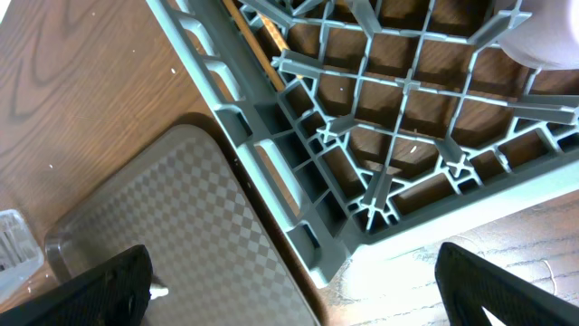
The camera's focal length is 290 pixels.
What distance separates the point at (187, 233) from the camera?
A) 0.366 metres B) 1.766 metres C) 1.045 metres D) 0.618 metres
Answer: A)
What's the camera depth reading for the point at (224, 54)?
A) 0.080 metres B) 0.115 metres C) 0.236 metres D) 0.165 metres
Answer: C)
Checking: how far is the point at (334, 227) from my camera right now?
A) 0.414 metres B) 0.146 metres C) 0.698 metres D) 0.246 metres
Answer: D)
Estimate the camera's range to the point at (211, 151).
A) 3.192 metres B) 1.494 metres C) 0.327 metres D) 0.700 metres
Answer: C)
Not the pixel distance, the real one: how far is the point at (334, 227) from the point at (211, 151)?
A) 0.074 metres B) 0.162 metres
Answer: B)
